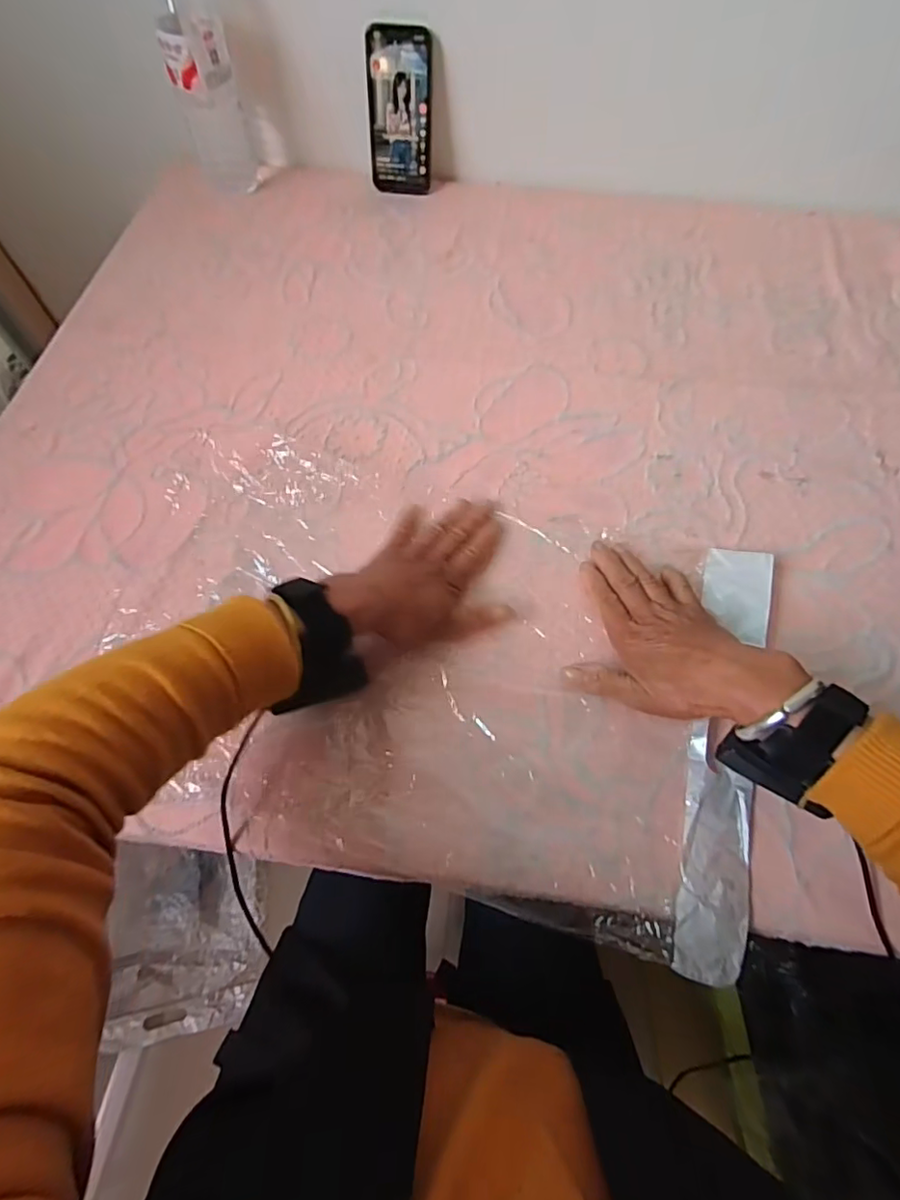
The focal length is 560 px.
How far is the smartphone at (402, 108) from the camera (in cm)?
64.9
